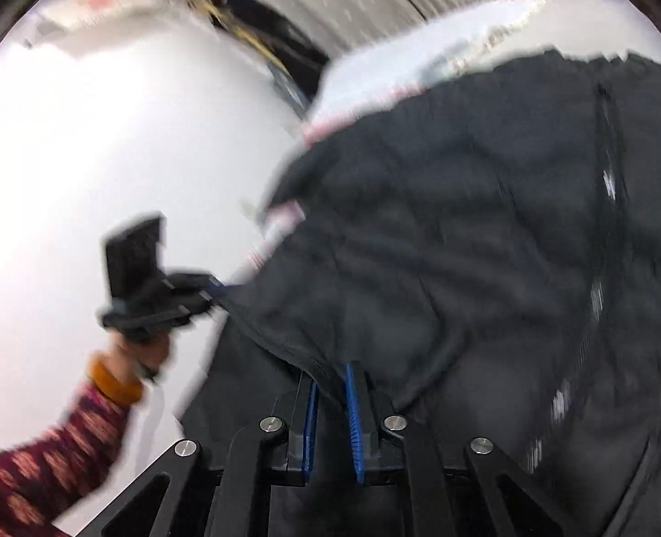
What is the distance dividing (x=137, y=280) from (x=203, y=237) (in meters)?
0.866

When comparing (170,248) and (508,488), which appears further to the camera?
(170,248)

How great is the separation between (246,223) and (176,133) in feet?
1.995

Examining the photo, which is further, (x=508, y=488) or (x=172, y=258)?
(x=172, y=258)

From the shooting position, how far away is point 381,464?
0.192 ft

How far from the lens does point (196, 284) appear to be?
266 millimetres

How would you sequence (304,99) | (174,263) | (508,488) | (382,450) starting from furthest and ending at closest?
(304,99), (174,263), (382,450), (508,488)

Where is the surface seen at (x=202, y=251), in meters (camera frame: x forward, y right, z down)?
(1.002, -0.491, -0.073)

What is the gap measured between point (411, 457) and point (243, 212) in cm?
126.2

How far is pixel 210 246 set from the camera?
1.034 metres

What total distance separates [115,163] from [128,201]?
0.212 metres

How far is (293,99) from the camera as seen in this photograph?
1.868 metres

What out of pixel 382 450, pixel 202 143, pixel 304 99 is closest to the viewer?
pixel 382 450

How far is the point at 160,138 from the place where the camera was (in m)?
1.032

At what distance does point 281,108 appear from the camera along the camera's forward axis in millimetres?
1775

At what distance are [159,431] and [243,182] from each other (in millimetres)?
1135

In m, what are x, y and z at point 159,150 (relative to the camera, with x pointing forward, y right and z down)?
(1.011, -0.761, -0.551)

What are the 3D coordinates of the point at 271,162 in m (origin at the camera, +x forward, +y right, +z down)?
(1.480, -0.327, -0.599)

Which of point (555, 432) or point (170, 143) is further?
point (170, 143)

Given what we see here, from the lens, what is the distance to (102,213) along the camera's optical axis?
0.774 meters

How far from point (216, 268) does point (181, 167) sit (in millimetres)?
505

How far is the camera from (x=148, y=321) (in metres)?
0.211

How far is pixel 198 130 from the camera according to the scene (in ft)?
3.943
